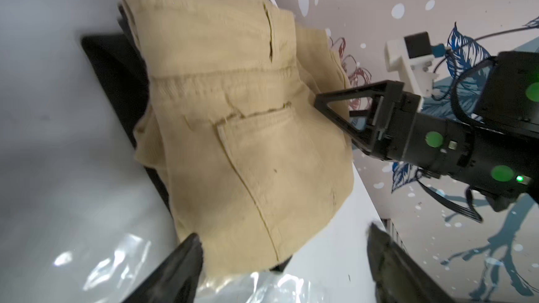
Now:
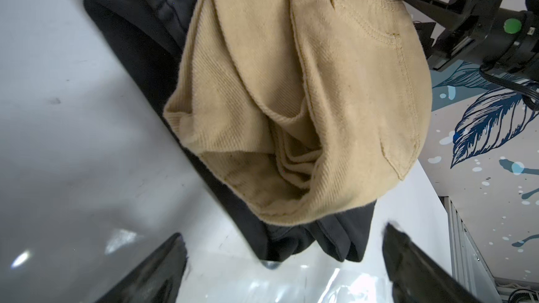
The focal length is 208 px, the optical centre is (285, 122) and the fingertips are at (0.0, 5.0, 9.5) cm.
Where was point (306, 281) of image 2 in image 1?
[240, 280]
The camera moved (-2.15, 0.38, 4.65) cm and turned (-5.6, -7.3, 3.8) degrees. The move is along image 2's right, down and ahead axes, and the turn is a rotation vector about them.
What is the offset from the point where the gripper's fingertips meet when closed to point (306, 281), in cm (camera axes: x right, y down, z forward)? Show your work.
Match in image 1: (240, 280)
Lens distortion: small
Without the rotation = (240, 280) rotated by (5.6, 7.3, -3.8) degrees = (278, 250)
Parallax in y = 250 - 281 = -31 px
Pixels from centre = 250 - 122 = 128 px
Depth = (focal length * move down - pixels from centre * move ahead) / parallax = (208 * 0.38 - 128 * 4.65) / (-31) = (79.04 - 595.2) / (-31) = -516.16 / (-31) = 16.7 cm
Right of the camera: about 1.7 cm
Down from the camera: about 12.0 cm
From the fingertips = (right, down, depth) - fingertips = (1.7, 12.0, 16.7) - (0.0, 5.0, 9.5) = (1.7, 7.0, 7.2) cm
If I closed now, would that point be between the fingertips? no
